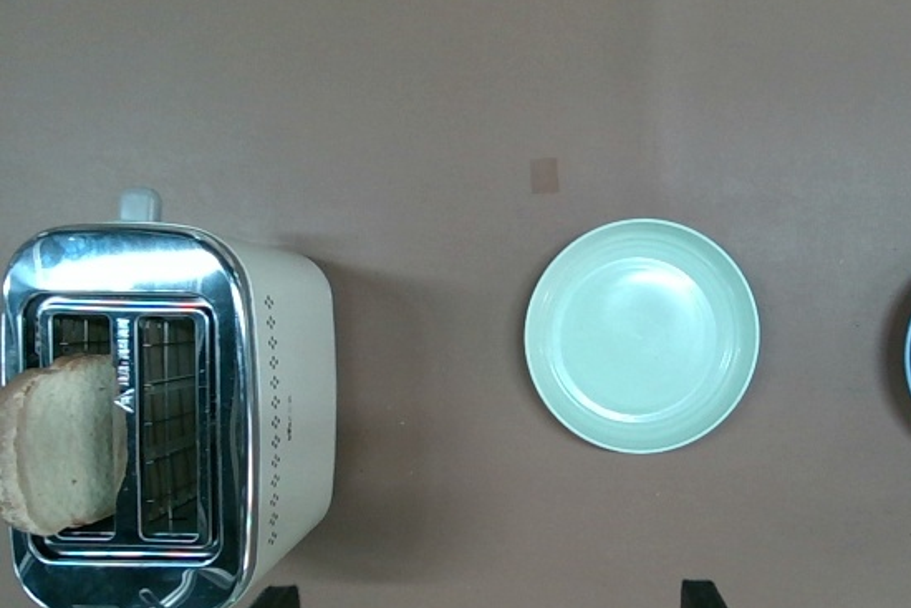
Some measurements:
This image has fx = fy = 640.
1. Gust hitting the toaster on its centre-facing side: would it move left or right in the photo?
[1] left
[2] right
[1] left
2. Which way should a virtual pan shift the view, left or right, so that the toaster drifts toward the edge?
[1] left
[2] right
[2] right
3. Which border of the frame, right or left, lies furthest from the plate at (641,313)?
[1] right
[2] left
[2] left
